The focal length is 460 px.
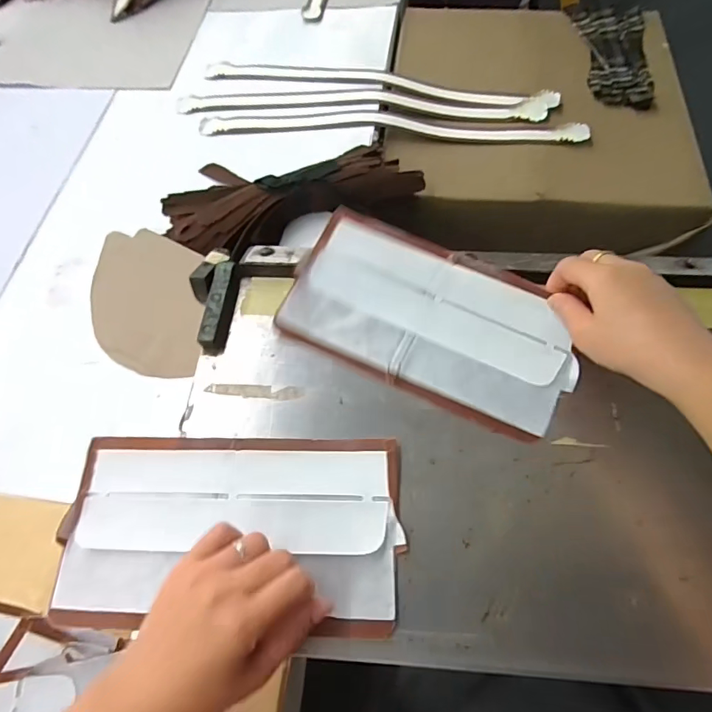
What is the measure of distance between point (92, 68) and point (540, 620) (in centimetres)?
103.2

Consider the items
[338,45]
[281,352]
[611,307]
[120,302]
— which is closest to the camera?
[611,307]

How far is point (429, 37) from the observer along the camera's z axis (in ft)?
2.612

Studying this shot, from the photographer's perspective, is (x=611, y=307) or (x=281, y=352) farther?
(x=281, y=352)

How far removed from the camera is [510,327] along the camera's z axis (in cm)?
36.8

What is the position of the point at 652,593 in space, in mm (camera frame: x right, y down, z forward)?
(188, 150, 290)

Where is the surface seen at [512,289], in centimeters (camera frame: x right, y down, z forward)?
(12.5, -5.3, 36.7)

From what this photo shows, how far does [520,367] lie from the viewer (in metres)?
0.358

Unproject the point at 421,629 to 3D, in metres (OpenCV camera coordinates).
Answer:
(0.040, 0.169, 0.284)

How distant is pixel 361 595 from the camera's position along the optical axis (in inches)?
11.50

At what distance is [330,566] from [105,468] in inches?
7.20

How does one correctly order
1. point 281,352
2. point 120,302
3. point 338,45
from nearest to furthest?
1. point 281,352
2. point 120,302
3. point 338,45

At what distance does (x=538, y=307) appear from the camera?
0.363 metres

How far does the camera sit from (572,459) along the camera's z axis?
1.070 ft

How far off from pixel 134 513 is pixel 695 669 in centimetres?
36.6

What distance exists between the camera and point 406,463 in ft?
1.084

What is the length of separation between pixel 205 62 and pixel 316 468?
2.525 feet

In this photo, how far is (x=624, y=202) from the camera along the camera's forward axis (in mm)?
613

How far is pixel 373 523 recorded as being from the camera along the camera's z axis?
1.020 ft

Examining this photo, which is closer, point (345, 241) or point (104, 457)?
point (104, 457)

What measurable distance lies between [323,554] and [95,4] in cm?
110.8

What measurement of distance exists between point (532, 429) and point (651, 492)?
0.086m

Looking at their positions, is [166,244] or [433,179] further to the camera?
[433,179]
